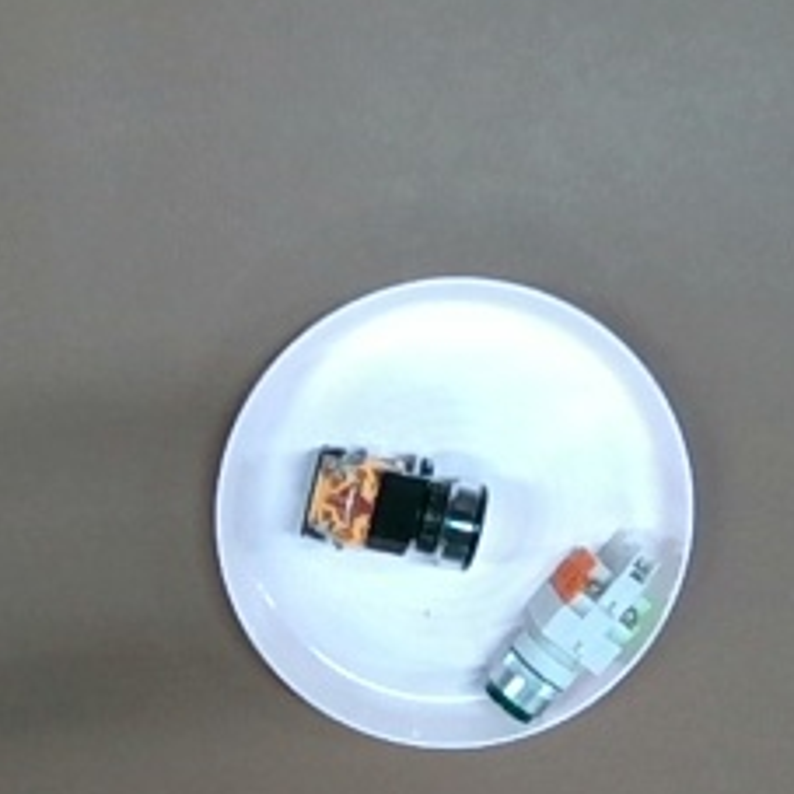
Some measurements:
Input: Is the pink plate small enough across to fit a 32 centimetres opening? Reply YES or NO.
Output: YES
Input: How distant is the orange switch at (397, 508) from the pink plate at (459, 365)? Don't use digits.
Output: six centimetres
